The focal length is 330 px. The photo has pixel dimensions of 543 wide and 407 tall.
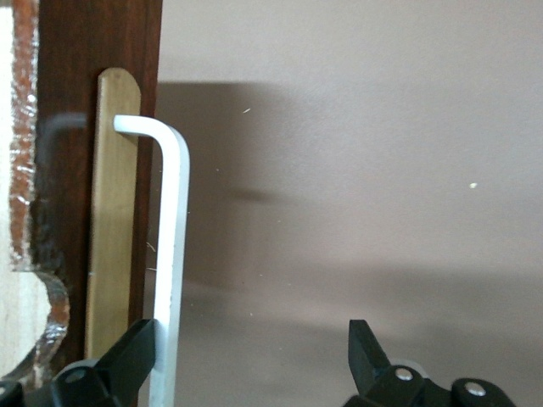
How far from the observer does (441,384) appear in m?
0.26

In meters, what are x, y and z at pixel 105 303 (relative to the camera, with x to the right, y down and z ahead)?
(-0.075, 0.043, 0.145)

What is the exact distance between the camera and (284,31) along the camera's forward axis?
26.9 centimetres

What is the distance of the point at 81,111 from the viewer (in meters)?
0.13

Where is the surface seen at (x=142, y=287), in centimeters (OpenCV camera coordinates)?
(-7.0, 4.2, 17.3)

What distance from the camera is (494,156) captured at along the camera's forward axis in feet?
0.79

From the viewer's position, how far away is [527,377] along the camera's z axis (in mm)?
243

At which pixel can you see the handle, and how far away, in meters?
(170, 255), 0.143 meters

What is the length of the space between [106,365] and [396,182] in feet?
0.73

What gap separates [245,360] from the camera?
29.0 cm

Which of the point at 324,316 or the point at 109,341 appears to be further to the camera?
the point at 324,316

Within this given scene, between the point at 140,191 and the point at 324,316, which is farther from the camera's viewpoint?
the point at 324,316

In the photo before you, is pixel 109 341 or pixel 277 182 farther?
pixel 277 182

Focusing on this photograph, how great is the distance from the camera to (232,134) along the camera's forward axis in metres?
0.28

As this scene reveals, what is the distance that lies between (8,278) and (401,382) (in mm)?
218

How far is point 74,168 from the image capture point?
0.412ft

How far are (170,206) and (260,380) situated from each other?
213 mm

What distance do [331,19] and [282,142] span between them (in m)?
0.10
